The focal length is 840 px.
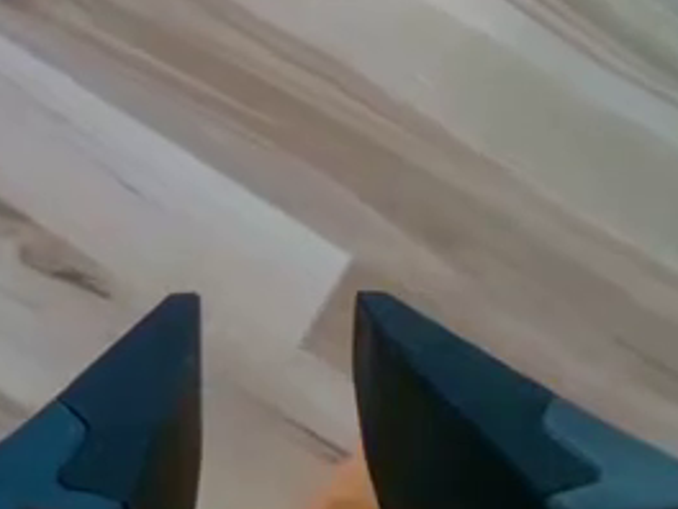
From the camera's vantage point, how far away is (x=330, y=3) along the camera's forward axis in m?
0.278

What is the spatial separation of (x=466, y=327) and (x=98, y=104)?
0.134m

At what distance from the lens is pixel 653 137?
0.286 m

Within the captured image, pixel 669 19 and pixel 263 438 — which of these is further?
pixel 669 19

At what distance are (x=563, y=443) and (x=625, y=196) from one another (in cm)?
22.3

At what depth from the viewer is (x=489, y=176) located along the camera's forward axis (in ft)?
0.900

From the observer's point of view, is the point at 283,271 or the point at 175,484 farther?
the point at 283,271

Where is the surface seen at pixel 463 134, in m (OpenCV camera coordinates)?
(0.039, -0.039, 0.276)

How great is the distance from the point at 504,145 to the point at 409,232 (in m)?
0.044

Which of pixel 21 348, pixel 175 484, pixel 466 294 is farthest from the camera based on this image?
pixel 466 294

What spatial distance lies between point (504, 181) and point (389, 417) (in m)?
0.190

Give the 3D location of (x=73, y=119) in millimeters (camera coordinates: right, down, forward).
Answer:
(-85, -43, 256)

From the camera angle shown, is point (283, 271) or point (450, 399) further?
point (283, 271)

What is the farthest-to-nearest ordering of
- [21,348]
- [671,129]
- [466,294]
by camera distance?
[671,129] → [466,294] → [21,348]

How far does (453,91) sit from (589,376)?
97 millimetres

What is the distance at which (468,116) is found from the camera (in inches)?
10.92

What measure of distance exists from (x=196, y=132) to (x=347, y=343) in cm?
8.1

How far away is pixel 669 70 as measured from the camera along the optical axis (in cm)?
29.2

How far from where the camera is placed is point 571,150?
28.0 centimetres

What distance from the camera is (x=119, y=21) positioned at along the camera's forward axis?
26.5 centimetres

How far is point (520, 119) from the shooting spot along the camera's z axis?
28.0cm

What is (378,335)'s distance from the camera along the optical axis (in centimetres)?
9.8

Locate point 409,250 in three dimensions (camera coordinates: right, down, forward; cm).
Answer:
(2.1, -0.2, 26.5)
